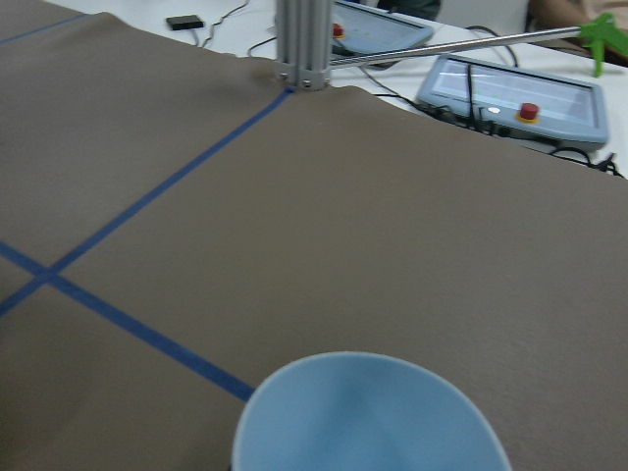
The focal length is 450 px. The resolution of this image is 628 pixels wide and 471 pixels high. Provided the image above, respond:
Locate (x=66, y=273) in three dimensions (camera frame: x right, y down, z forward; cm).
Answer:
(-18.2, 2.9, 33.2)

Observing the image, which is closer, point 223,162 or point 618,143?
point 223,162

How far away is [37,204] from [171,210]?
0.368 feet

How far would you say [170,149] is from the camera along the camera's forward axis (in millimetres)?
458

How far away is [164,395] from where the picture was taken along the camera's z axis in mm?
270

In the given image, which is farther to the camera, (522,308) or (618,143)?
(618,143)

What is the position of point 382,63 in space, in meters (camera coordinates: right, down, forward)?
(0.135, -0.339, 0.900)

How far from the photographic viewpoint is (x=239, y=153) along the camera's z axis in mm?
462

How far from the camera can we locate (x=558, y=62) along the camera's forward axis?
3.220 feet

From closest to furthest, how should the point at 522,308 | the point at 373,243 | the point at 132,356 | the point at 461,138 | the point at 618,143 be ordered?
the point at 132,356 → the point at 522,308 → the point at 373,243 → the point at 461,138 → the point at 618,143

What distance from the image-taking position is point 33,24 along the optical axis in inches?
26.32

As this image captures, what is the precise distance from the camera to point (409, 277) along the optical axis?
0.353 metres

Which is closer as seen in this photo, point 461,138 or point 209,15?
point 461,138

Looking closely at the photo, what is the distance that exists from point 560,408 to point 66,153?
1.527 ft

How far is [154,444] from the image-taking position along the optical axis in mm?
249

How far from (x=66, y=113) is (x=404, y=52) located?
1.927 ft

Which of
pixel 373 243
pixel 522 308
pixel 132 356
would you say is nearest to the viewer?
pixel 132 356

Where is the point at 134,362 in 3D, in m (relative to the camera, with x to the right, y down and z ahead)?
(-0.113, 0.081, 0.285)

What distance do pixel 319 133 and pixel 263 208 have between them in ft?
0.460

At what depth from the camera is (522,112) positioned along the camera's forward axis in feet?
2.299

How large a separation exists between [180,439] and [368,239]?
0.681 feet

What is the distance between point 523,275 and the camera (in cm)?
36.3

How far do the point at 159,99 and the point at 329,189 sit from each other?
0.818 ft
